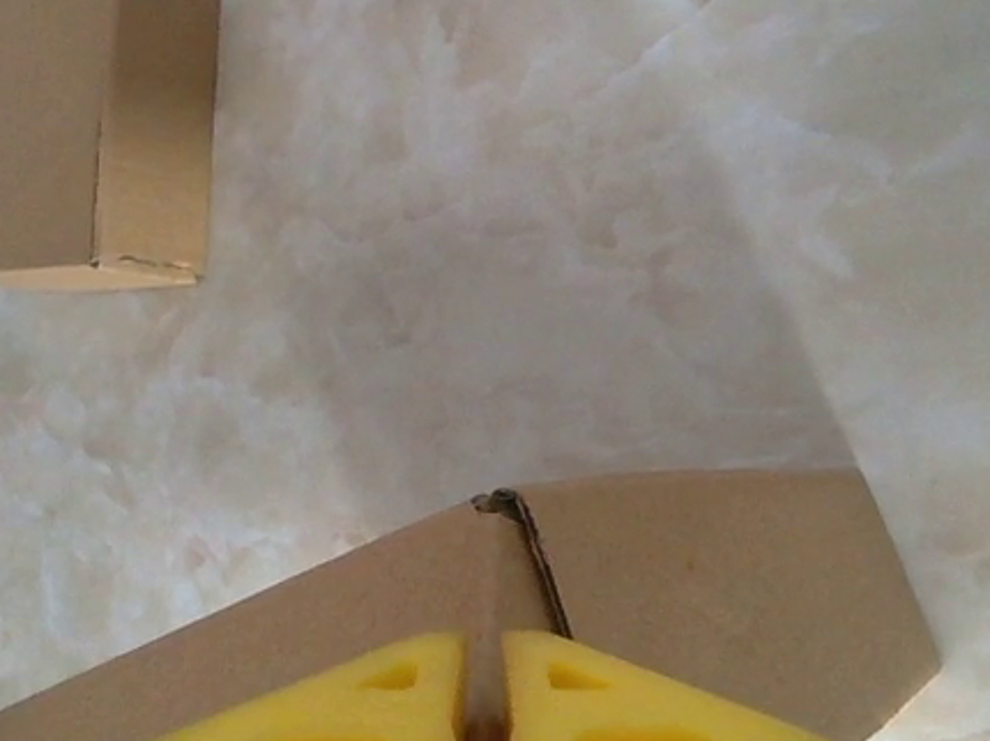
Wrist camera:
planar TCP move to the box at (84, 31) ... Left by 163 mm, then up by 24 mm
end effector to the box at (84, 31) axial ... 320 mm
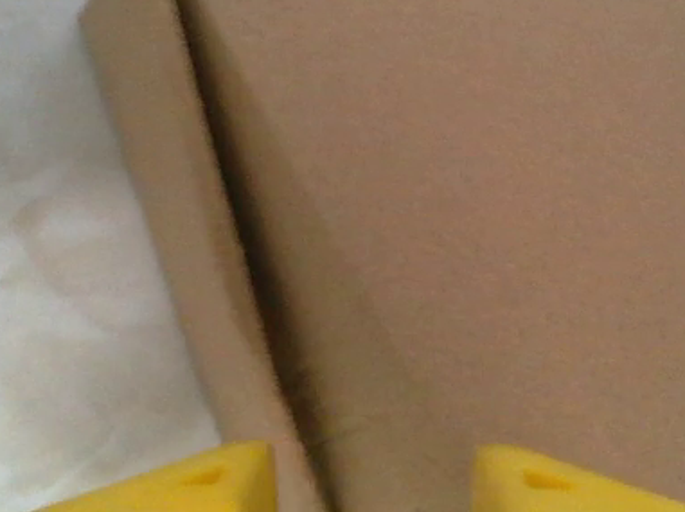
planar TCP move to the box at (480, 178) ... Right by 20 mm, then up by 22 mm
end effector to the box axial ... 51 mm
